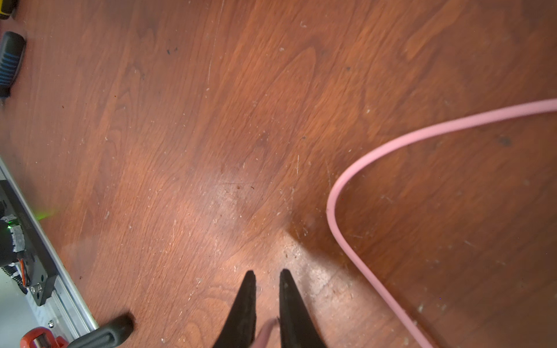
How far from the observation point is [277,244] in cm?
12.6

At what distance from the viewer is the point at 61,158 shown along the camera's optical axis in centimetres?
24.4

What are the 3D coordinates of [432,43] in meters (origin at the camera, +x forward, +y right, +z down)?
(0.088, 0.075, -0.053)

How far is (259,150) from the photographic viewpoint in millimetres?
127

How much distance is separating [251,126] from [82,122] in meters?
0.215

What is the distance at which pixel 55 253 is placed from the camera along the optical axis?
0.887 ft

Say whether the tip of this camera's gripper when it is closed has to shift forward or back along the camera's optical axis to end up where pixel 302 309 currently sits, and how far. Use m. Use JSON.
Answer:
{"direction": "back", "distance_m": 0.025}

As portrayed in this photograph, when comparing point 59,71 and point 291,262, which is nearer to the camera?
point 291,262

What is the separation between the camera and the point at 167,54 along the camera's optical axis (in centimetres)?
15.6

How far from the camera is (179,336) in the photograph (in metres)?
0.173

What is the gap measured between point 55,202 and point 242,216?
29.2 cm

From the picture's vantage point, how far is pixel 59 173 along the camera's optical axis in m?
0.249

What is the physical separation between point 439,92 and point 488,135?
0.082ft

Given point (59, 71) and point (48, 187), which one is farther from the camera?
point (48, 187)

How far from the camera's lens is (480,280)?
0.086 meters

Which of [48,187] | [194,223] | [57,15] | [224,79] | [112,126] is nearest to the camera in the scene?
[224,79]

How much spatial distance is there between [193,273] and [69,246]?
215 mm

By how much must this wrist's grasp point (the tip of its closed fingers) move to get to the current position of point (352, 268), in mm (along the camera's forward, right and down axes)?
(14, 49, 1)

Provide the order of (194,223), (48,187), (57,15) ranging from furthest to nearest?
(48,187)
(57,15)
(194,223)

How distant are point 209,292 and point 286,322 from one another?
9.9 cm

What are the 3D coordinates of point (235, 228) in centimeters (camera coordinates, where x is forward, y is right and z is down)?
(13.9, -2.2, 3.9)

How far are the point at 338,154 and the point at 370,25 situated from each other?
6.1cm

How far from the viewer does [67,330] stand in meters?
0.262

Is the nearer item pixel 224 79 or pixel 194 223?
pixel 224 79

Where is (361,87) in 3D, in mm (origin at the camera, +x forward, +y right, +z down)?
(100, 49, -40)

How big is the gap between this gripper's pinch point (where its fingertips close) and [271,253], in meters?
0.035

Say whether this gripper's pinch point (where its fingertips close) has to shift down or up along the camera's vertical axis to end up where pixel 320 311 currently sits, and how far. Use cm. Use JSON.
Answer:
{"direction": "down", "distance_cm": 3.0}
